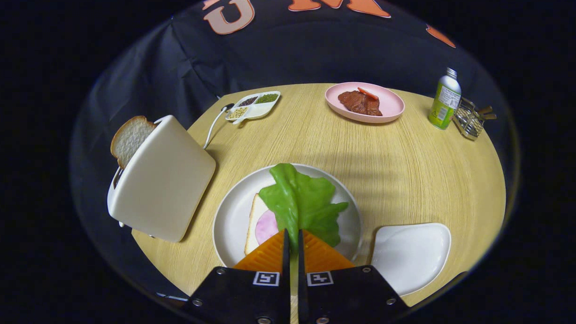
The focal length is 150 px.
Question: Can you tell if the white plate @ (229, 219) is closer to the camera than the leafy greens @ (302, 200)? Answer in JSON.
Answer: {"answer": false}

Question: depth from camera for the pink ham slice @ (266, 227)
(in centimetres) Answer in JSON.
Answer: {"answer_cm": 16.9}

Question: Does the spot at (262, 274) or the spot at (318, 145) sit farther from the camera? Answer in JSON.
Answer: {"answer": "spot at (318, 145)"}

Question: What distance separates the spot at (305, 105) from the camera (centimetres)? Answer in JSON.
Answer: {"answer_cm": 39.3}

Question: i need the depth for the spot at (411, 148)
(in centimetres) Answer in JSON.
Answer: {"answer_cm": 22.2}

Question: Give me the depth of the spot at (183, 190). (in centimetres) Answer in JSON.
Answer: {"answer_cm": 21.6}

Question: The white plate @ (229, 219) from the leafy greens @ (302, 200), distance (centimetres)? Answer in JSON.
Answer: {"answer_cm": 12.4}

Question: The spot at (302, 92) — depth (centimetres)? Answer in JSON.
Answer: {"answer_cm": 45.6}

